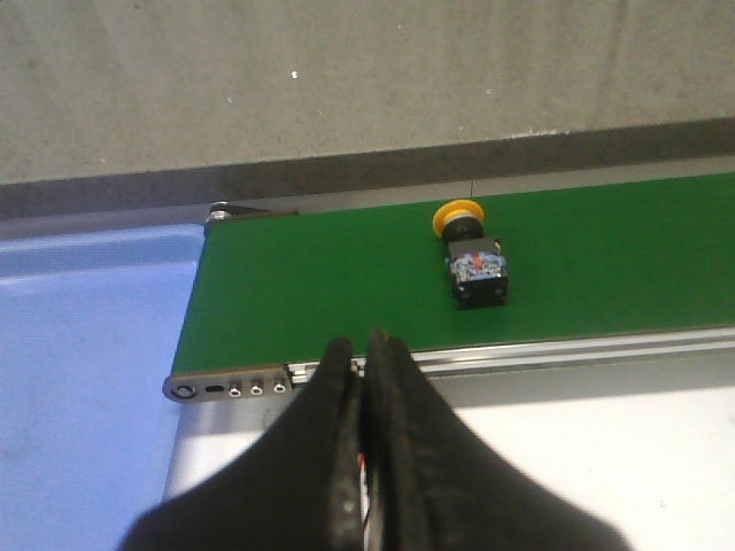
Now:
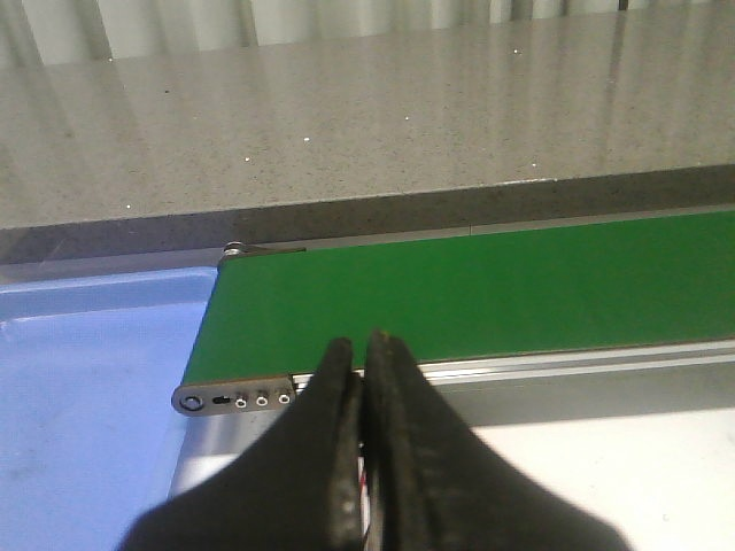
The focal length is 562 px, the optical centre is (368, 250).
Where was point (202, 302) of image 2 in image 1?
[191, 264]
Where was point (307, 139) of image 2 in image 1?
[294, 74]
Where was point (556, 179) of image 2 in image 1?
[567, 132]
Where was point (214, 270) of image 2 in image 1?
[200, 230]
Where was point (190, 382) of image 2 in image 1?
[180, 371]
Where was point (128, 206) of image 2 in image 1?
[102, 159]
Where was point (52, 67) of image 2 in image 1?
out of view
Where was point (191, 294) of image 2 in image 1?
[178, 254]
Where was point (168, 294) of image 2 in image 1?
[153, 252]
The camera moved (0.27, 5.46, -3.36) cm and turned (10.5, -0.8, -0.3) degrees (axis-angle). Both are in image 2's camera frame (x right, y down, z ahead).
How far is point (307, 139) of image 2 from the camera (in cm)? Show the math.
Same point in image 1: (294, 74)
Lens distortion: small
Corrected for the turn = (294, 74) rotated by (-10.5, 0.8, 0.3) degrees = (305, 182)
Disparity in y = 182 - 139 = 43 px
Pixels from centre = 182 - 250 = -68 px
Depth = (focal length · move down - pixels from centre · move ahead) / disparity = (562 · 5.46 - (-68) · (-3.36)) / 43 = (3068.52 - 228.48) / 43 = 2840.04 / 43 = 66.0 cm
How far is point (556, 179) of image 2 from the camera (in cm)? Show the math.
Same point in image 1: (567, 132)
Lens distortion: small
Corrected for the turn = (567, 132) rotated by (-10.5, 0.8, 0.3) degrees = (572, 237)
Disparity in y = 237 - 179 = 58 px
Pixels from centre = 237 - 250 = -13 px
Depth = (focal length · move down - pixels from centre · move ahead) / disparity = (562 · 5.46 - (-13) · (-3.36)) / 58 = (3068.52 - 43.68) / 58 = 3024.84 / 58 = 52.2 cm
